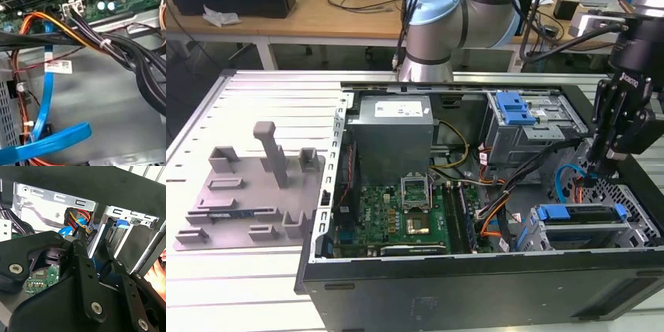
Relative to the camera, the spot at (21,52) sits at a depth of 30.1 cm.
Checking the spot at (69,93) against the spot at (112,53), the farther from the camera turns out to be the spot at (69,93).
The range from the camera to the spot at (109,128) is 34.5 cm.
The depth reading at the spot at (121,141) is 34.4 cm.
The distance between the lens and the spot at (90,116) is 34.6 cm.
